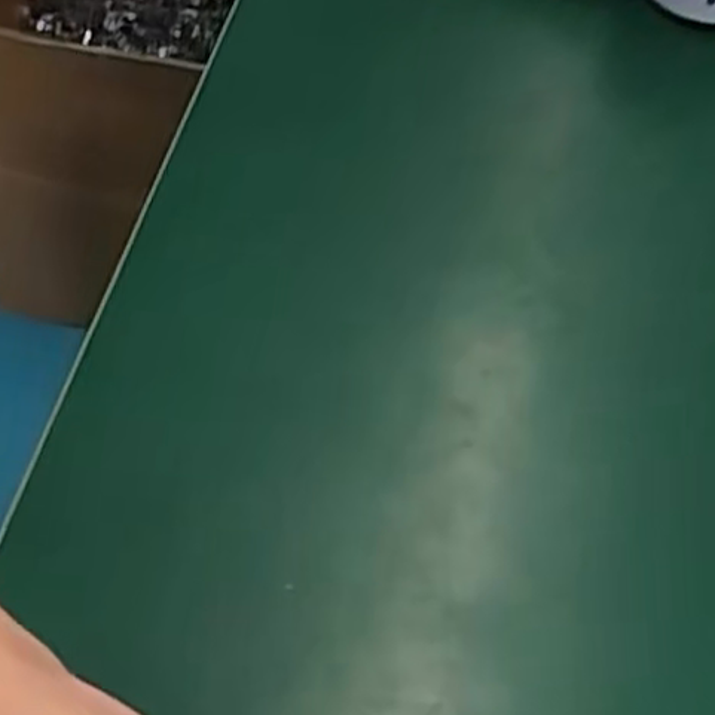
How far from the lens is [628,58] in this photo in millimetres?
524

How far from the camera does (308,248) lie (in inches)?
24.80

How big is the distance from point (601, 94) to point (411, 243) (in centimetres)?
14.0

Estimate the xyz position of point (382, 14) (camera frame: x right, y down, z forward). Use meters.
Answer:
(0.011, -0.170, 0.509)

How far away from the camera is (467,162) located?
1.892 feet

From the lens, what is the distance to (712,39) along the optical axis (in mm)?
513

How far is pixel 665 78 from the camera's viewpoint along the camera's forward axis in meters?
0.53

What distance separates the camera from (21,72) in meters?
0.82

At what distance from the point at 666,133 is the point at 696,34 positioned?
2.24 inches

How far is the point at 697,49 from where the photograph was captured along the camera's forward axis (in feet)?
1.70

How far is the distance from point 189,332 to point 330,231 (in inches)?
5.31

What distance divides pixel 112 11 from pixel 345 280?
723 mm

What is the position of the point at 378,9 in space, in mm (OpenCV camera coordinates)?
(9, -172, 506)

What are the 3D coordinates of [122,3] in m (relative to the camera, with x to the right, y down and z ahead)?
(-0.284, -0.425, 1.203)

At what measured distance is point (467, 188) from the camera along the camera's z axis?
58.9 centimetres

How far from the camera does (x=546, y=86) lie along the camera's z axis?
0.54 metres
